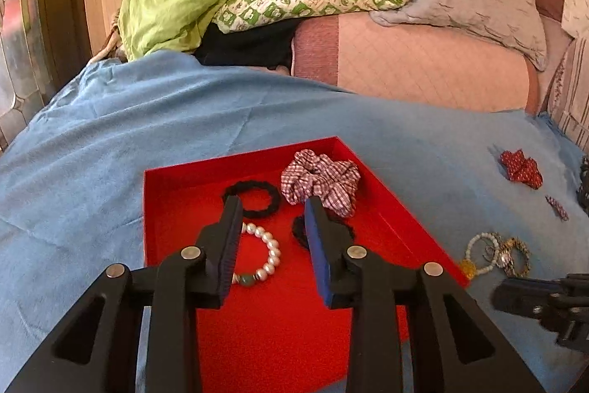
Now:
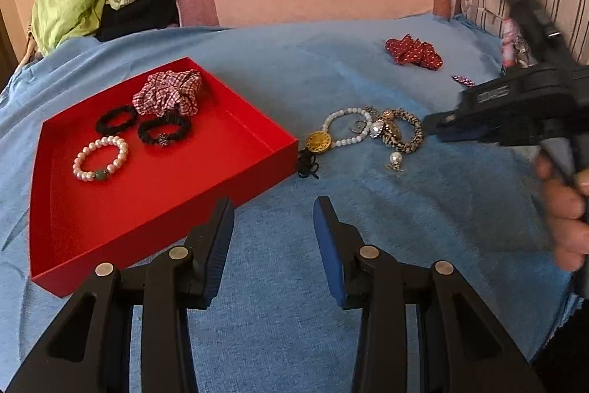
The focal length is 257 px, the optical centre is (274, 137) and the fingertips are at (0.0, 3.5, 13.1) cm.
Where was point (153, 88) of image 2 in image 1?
[309, 175]
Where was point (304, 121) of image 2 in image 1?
[453, 246]
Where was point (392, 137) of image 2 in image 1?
[513, 269]
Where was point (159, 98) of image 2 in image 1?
[319, 192]
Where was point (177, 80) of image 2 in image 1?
[336, 171]
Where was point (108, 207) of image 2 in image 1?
[259, 327]
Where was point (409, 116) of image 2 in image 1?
[523, 245]
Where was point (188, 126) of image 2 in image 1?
[351, 235]
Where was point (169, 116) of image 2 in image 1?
[327, 216]
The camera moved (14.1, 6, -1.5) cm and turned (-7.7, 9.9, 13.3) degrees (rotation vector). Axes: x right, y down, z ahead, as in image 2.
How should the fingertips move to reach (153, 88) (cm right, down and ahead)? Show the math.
Same point in image 1: (309, 175)
Lens distortion: too large to triangulate
Estimated depth ≈ 28.0 cm
Right of the camera ≈ -14.5 cm
Down from the camera ≈ -5.9 cm
Offset = (right, down, depth) - fingertips = (-14.5, -5.9, 28.0) - (0.0, 3.5, 13.1) = (-14.5, -9.4, 14.9) cm
Between the fingers? no
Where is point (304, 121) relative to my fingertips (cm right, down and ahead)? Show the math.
Same point in image 1: (453, 246)
Lens distortion: too large to triangulate
Estimated depth ≈ 27.2 cm
Right of the camera = (x - centre x) * depth / focal length = (304 - 274) * 27.2 / 257 = 3.2 cm
Down from the camera = (y - centre y) * depth / focal length = (121 - 137) * 27.2 / 257 = -1.7 cm
Offset = (right, down, depth) - fingertips = (3.2, -1.7, 27.2) - (0.0, 3.5, 13.1) = (3.2, -5.2, 14.1) cm
Between the fingers? no
